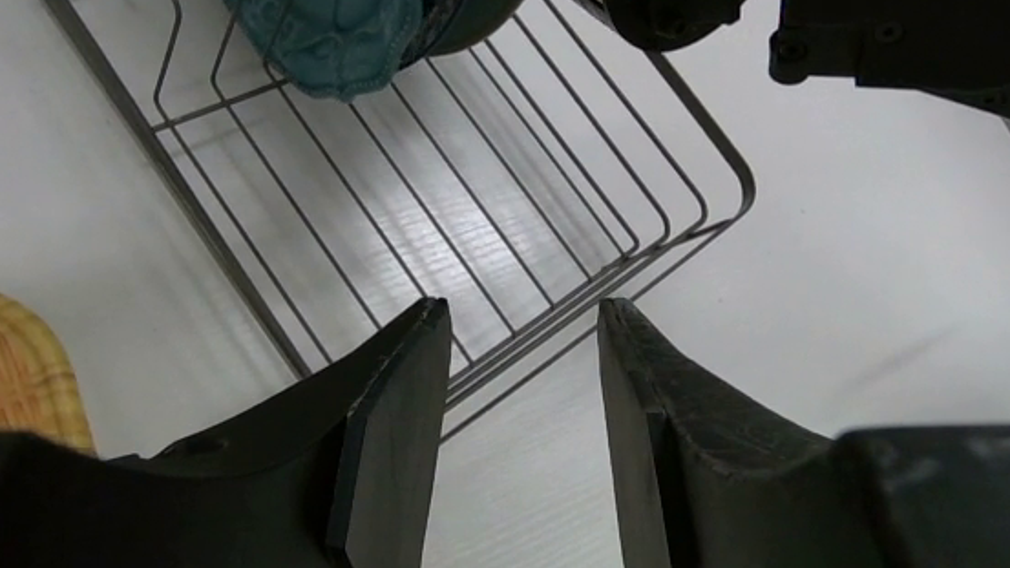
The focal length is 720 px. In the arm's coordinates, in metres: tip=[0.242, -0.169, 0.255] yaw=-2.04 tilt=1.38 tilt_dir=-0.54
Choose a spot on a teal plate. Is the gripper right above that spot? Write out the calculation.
Teal plate: pixel (307, 2)
Going straight down, the gripper lands at: (356, 475)
Error right in the image ≈ -0.062 m
Error up in the image ≈ 0.217 m
Image right, in the arm's axes = (cos(yaw), sin(yaw)) = (cos(-2.04), sin(-2.04)) = (-0.452, -0.892)
Image up, in the arm's axes = (-sin(yaw), cos(yaw)) = (0.892, -0.452)
Move = error right × image right + error up × image up = -0.062 × (-0.452, -0.892) + 0.217 × (0.892, -0.452) = (0.222, -0.043) m
Goal = tip + move = (0.242, -0.169) + (0.222, -0.043) = (0.464, -0.212) m
Distance to move = √(0.222² + (-0.043)²) = 0.226 m
Lined up (within 0.02 m)? 0.226 ≥ 0.02, so no
